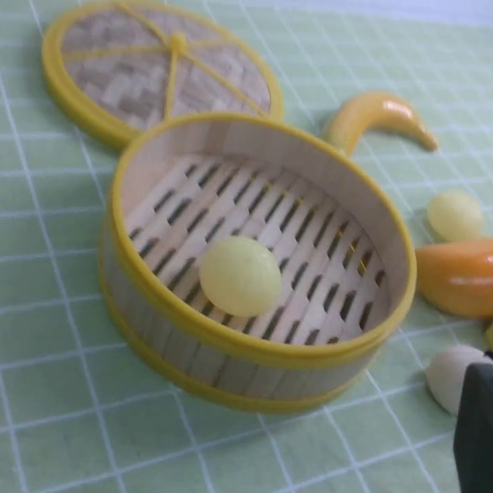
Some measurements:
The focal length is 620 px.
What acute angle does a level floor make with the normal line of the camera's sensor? 44°
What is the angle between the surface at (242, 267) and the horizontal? 23°
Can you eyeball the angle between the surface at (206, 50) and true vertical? 78°
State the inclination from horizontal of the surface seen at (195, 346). 87°
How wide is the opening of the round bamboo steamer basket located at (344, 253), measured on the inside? 215 mm
